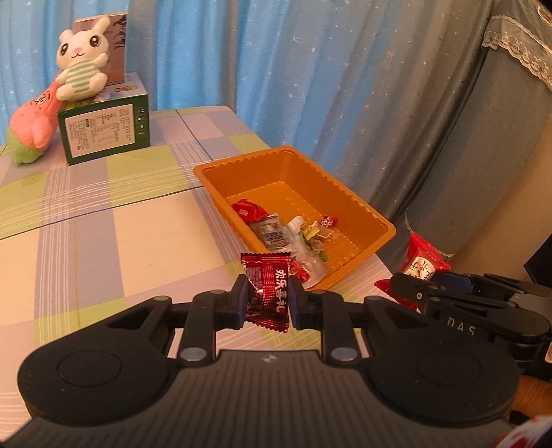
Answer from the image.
[request] What's the depth to the point at (50, 167)?
[reply] ~416 millimetres
[request] I'd like to know the distance between the point at (258, 64) and the point at (119, 225).
[reply] ~700 millimetres
[request] How far into the scene is the point at (258, 64), counting from the camera?
[reply] ~768 millimetres
